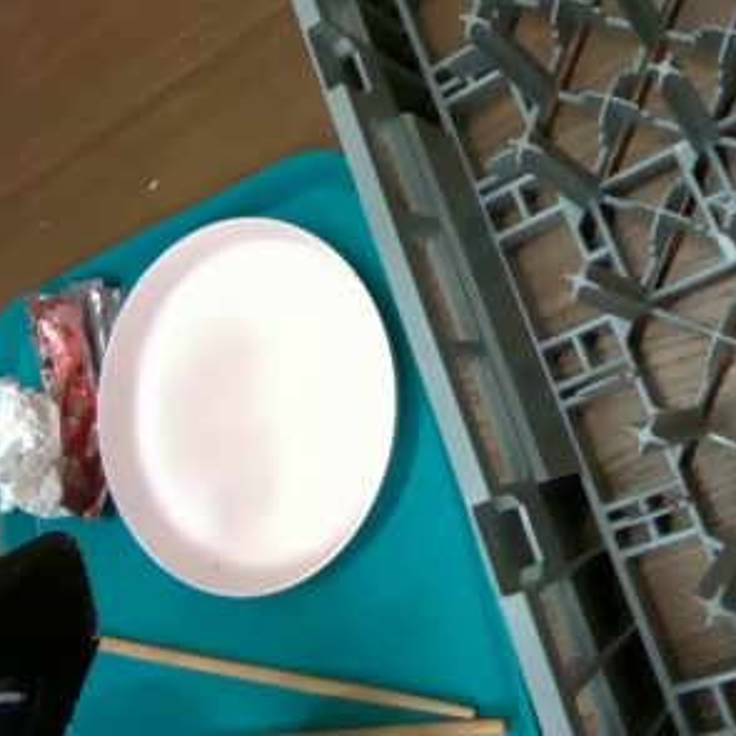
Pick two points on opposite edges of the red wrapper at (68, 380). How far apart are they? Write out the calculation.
Real size ≈ 12.4 cm
Opposite edges: (54, 299), (92, 517)
Size in the image = √((92 − 54)² + (517 − 299)²) = 221 px
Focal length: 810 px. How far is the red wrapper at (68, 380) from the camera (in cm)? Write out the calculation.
Depth = focal length × real size / size in the image = 810 × 12.4 / 221 = 45.4 cm
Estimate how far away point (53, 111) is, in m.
0.522
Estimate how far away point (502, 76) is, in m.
0.371
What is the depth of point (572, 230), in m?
0.348
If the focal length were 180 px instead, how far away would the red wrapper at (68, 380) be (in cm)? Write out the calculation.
Depth = focal length × real size / size in the image = 180 × 12.4 / 221 = 10.1 cm
